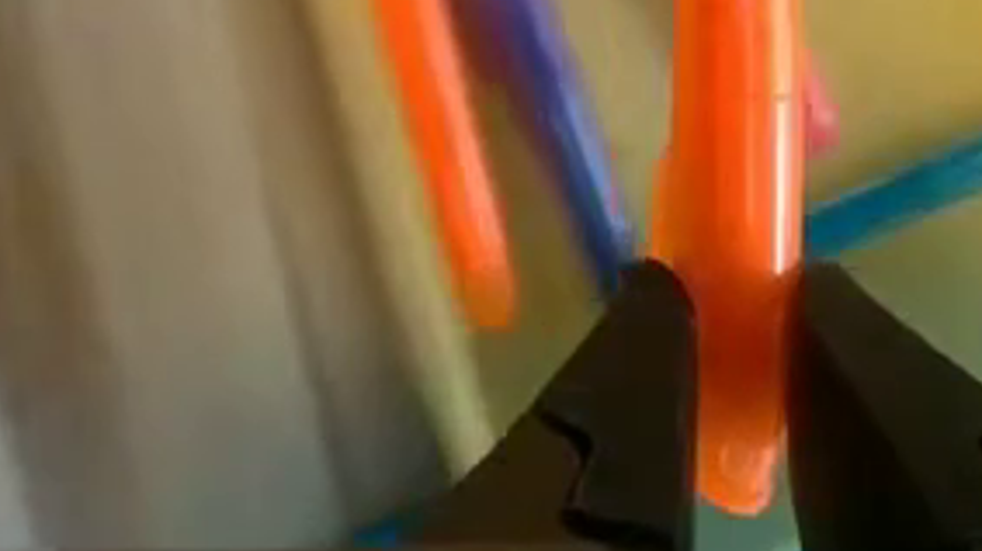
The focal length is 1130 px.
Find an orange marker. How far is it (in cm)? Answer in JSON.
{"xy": [740, 15], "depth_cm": 9.7}
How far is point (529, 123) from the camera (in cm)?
19.8
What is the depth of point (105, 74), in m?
0.169
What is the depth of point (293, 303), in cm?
18.5
